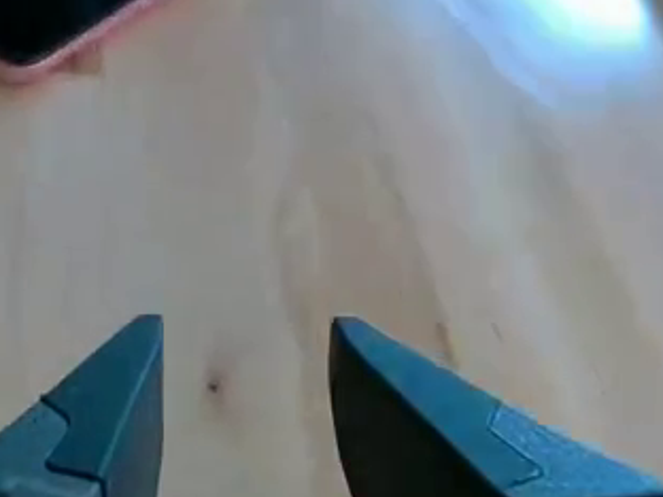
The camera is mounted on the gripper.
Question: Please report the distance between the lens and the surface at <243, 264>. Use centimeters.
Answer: Maybe 18.0 cm.

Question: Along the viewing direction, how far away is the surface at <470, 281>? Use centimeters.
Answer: The camera is 21.5 cm from the surface at <470, 281>.

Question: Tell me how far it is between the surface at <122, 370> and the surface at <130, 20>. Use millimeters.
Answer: Looks like 155 mm.

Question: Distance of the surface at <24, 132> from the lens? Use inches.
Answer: I'd say 6.6 in.

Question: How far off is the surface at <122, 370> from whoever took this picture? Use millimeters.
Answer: I'd estimate 80 mm.

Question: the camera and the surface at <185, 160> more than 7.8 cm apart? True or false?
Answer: True.

